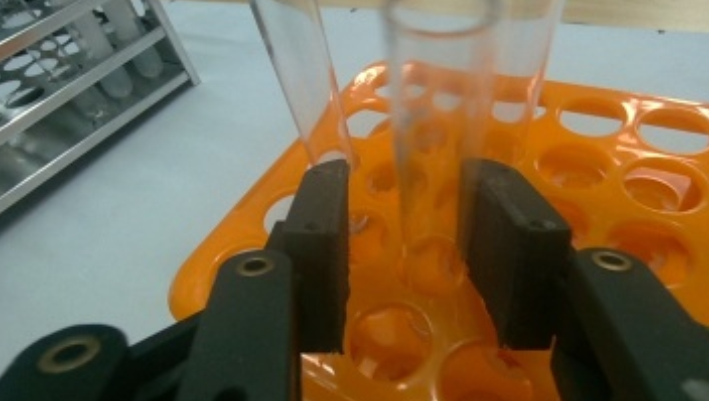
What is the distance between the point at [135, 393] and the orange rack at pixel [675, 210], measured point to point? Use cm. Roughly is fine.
13 centimetres

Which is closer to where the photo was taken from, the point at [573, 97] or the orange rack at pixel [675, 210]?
The orange rack at pixel [675, 210]

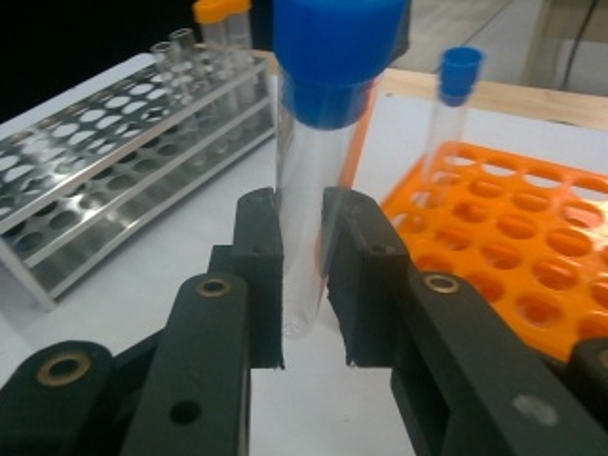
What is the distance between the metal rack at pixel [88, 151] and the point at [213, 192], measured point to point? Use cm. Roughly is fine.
10 centimetres

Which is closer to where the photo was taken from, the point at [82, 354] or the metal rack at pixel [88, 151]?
The point at [82, 354]

